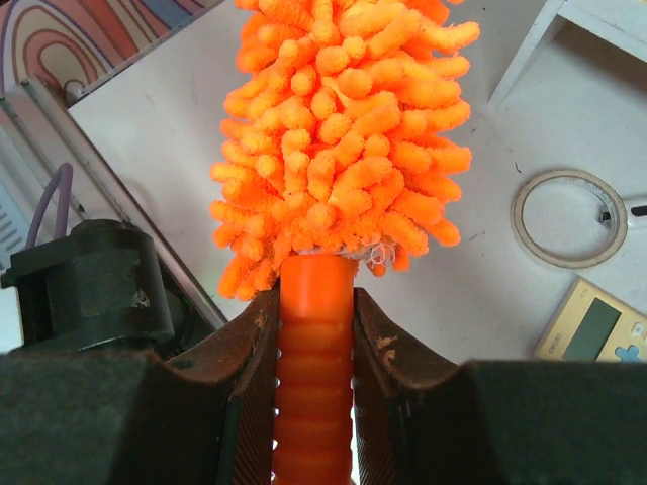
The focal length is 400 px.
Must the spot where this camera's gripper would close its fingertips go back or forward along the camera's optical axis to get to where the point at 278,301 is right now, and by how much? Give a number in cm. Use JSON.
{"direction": "back", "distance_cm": 2.3}

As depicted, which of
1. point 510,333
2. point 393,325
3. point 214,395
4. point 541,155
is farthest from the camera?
point 541,155

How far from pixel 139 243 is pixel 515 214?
309 mm

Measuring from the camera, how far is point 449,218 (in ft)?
1.198

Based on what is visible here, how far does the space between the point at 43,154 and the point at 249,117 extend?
386 mm

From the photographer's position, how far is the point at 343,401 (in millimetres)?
112

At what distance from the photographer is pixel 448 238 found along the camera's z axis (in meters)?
0.119

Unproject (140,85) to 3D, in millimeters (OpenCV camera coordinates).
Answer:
(-195, -173, 425)

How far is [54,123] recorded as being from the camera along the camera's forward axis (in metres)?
0.418

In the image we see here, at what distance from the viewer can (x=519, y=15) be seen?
42.4cm

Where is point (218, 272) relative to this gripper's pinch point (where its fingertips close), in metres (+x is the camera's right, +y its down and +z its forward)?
(-0.092, 0.006, 0.213)

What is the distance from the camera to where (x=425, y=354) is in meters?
0.086

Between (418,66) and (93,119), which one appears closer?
(418,66)

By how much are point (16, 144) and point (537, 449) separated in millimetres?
521

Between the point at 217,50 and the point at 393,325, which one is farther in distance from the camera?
the point at 217,50

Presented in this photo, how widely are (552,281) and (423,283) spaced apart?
11.2cm

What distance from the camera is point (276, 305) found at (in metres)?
0.123

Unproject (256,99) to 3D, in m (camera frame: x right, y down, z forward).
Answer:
(-0.021, -0.047, 0.126)

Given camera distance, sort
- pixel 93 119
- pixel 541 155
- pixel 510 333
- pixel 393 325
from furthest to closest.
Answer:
pixel 93 119
pixel 541 155
pixel 510 333
pixel 393 325

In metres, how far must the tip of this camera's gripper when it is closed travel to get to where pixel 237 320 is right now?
0.047

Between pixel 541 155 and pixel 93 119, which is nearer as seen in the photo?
pixel 541 155

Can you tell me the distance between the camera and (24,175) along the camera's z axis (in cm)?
40.0

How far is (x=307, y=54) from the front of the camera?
0.385 feet

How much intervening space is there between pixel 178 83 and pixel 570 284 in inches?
16.87

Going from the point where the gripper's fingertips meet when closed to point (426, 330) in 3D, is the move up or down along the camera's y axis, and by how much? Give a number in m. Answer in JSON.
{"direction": "down", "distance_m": 0.054}

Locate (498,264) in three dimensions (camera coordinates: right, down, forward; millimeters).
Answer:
(155, 15, 352)

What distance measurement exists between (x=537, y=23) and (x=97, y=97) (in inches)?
16.59
